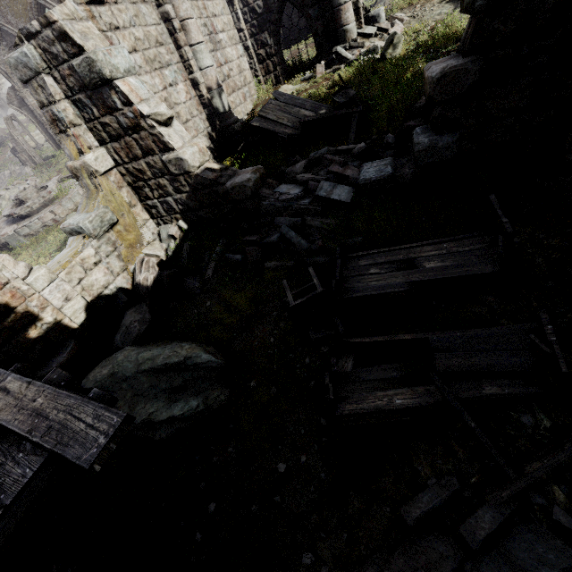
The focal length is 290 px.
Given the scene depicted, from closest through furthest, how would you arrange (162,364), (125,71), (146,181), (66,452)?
(66,452) → (162,364) → (125,71) → (146,181)

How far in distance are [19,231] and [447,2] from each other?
20.4 metres

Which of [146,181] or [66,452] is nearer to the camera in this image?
[66,452]

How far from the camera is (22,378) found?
2.71 m

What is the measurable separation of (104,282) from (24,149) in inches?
1136

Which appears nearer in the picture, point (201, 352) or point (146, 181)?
point (201, 352)

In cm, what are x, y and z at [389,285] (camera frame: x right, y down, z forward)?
(151, -1, 419)

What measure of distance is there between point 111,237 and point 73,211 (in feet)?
33.9

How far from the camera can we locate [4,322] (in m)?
4.57

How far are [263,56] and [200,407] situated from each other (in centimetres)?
1473

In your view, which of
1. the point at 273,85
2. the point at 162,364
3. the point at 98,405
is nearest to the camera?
the point at 98,405

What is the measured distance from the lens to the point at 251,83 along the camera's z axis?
1310 centimetres

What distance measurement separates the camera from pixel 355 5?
10750 millimetres

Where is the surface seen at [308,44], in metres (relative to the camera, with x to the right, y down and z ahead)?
(1.26, -13.31, 15.75)

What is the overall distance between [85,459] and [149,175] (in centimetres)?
638

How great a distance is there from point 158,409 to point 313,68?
46.1 ft

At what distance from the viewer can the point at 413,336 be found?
12.0 ft

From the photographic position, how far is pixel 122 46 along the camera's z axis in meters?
5.59

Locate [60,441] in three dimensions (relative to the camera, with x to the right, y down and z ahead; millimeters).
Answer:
(-1646, 1137, 2086)

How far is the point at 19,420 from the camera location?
2.34 metres

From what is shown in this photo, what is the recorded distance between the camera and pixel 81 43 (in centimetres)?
514

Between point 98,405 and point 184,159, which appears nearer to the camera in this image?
point 98,405

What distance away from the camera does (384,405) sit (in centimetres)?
315
